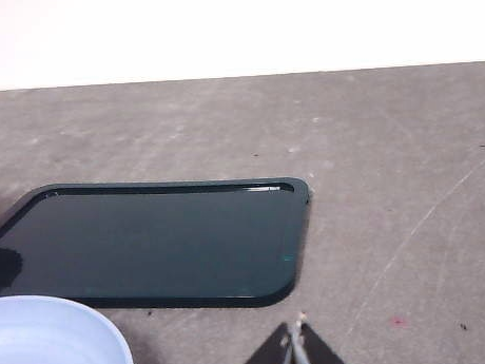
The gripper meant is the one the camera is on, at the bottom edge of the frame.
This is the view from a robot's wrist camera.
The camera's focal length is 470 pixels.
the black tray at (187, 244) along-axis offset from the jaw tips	0.243 m
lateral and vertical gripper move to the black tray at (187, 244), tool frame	0.084 m to the left, 0.063 m down
